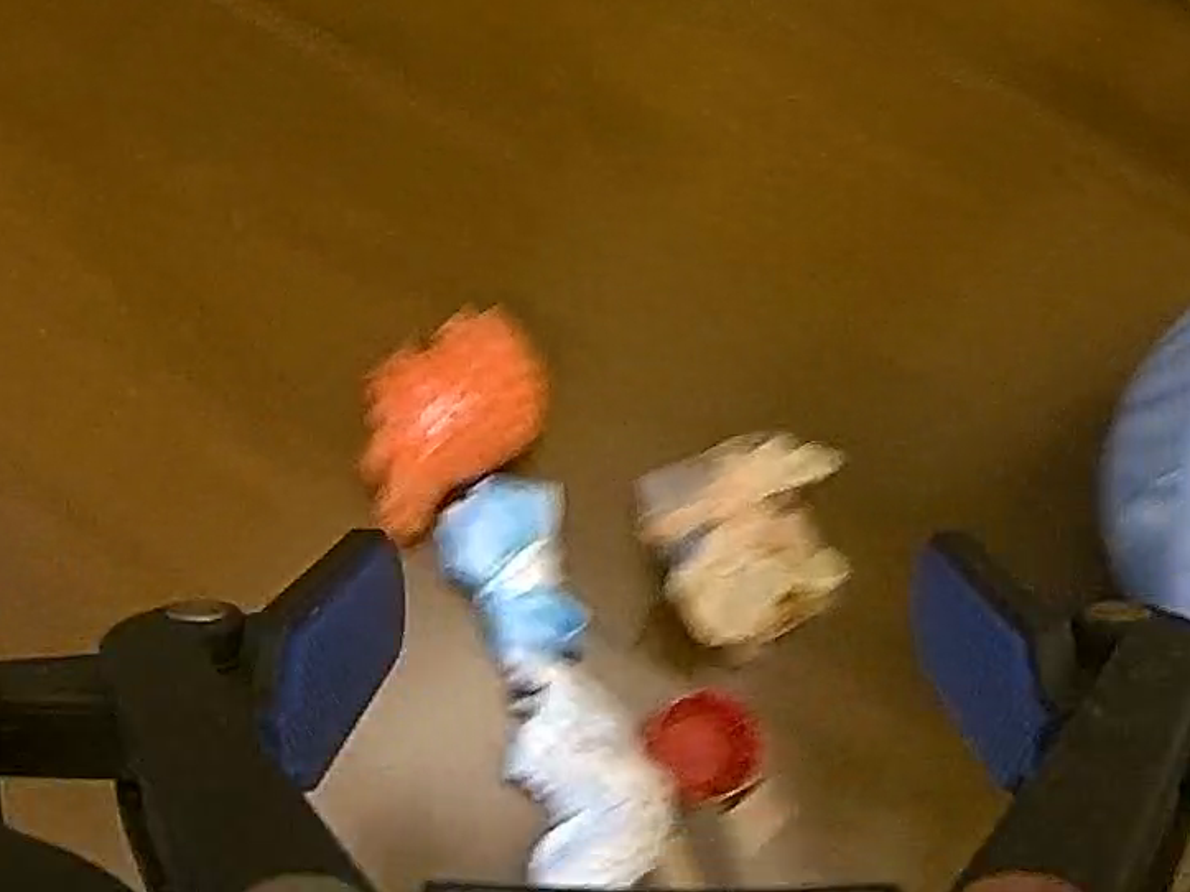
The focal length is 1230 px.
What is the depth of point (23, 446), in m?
0.383
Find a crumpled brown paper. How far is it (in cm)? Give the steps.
Pixel: (743, 537)
Edge pixels: (717, 443), (793, 629)
Size in pixels = √((793 - 717)² + (629 - 443)²) = 201 px
Actual size ≈ 6.6 cm
Distance = focal length × actual size / size in pixels = 1230 × 6.6 / 201 = 40.4 cm
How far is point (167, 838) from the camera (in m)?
0.066
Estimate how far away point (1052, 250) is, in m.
0.494
